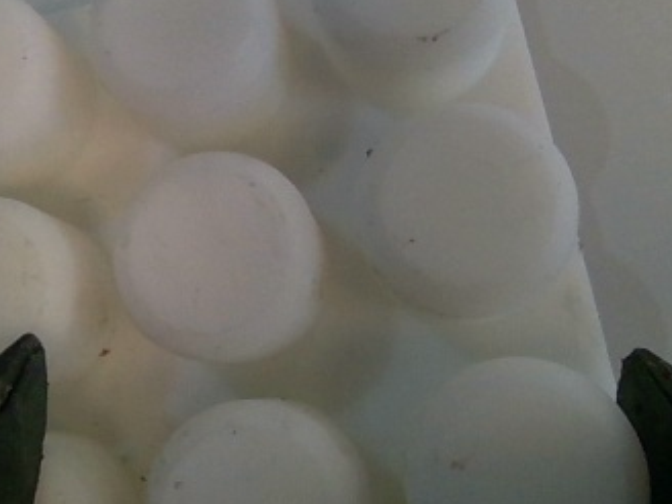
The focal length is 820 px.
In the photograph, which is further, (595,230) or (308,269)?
(595,230)

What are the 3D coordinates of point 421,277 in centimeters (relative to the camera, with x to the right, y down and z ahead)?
(0.9, 0.3, 9.3)

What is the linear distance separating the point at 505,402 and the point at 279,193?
0.114 ft

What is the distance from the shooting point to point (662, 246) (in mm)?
122

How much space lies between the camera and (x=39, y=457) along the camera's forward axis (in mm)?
99

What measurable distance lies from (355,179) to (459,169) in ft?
0.069

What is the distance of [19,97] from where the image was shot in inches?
4.04

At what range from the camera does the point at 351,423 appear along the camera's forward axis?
10.7 cm

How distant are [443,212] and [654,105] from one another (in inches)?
1.98

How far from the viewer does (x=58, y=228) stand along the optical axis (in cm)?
10.5

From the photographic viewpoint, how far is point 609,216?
4.85 inches

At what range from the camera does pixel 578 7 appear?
0.128 m

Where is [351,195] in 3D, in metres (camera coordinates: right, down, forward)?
(0.002, -0.008, 0.112)

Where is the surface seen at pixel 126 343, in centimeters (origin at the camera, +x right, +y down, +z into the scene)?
(-2.9, 1.2, 11.1)

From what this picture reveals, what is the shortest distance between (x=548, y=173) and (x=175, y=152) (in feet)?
0.168

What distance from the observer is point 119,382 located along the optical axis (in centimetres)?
11.0

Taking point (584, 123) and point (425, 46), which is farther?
point (584, 123)

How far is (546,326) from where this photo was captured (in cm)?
10.6

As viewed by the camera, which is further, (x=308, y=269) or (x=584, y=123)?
(x=584, y=123)

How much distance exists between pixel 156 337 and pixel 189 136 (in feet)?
0.092
